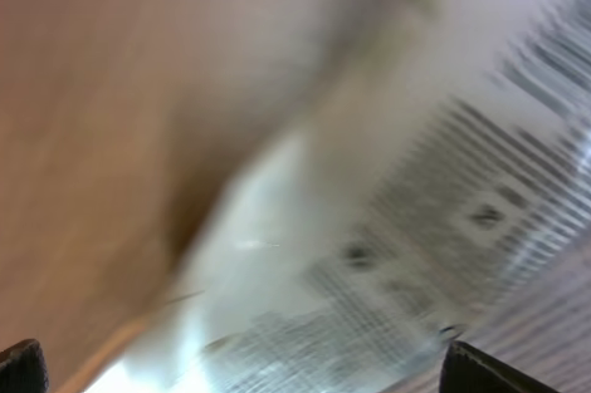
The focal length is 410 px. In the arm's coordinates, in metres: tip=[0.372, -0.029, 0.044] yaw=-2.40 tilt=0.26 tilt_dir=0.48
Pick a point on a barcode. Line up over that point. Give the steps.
Barcode: pixel (585, 47)
Where the gripper would land: (279, 262)
Gap right in the picture ≈ 0.073 m
Gap up in the picture ≈ 0.070 m
Picture right, in the arm's axes = (cos(yaw), sin(yaw)) = (cos(-2.40), sin(-2.40)) = (-0.737, -0.675)
Picture up, in the arm's axes = (-sin(yaw), cos(yaw)) = (0.675, -0.737)
Move = gap right × picture right + gap up × picture up = 0.073 × (-0.737, -0.675) + 0.070 × (0.675, -0.737) = (-0.007, -0.101) m
New position = tip + move = (0.372, -0.029) + (-0.007, -0.101) = (0.365, -0.130) m
Length of the move = √((-0.007)² + (-0.101)²) = 0.101 m
Lined up before the move (within 0.02 m)? 0.101 ≥ 0.02, so no
